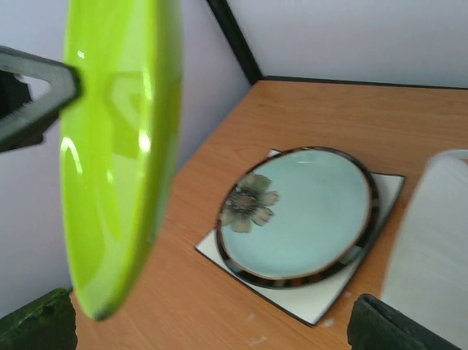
Can you tell whether the lime green plate at (101, 167) is farther from the camera or closer to it than the teal plate at (297, 217)?
closer

which way does the teal plate at (297, 217) need to move to get to the lime green plate at (101, 167)? left or right?
left

